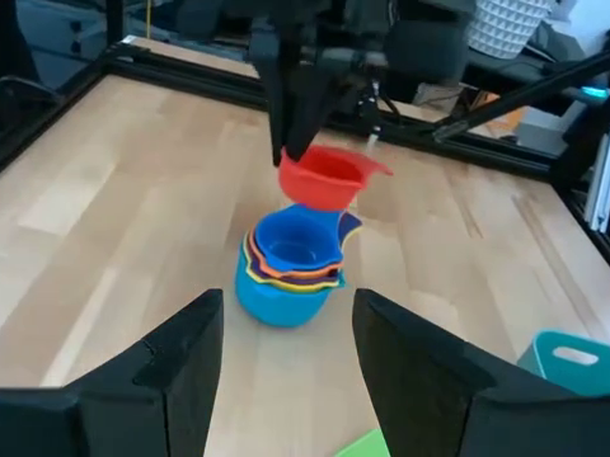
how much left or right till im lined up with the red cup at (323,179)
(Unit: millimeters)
Right by 41 mm
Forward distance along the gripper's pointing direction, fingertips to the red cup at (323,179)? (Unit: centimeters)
About 18.4 cm
